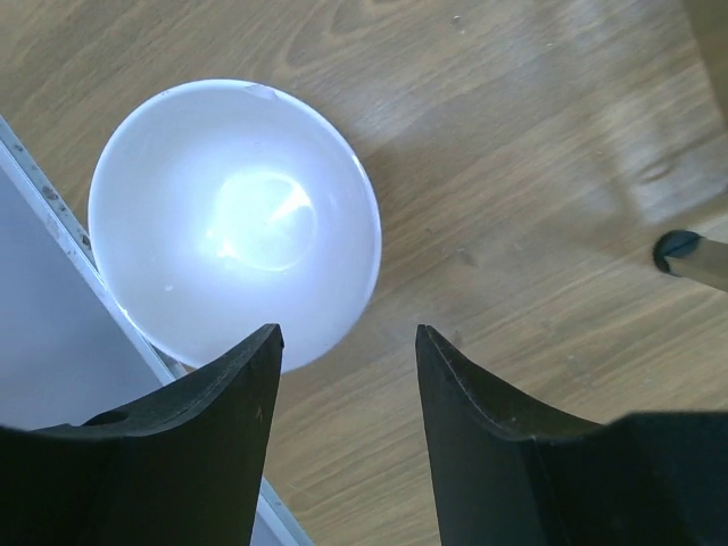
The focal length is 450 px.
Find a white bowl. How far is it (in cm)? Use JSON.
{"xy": [233, 215], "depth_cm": 22.2}
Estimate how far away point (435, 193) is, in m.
0.227
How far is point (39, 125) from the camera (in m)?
0.230
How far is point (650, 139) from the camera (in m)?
0.214
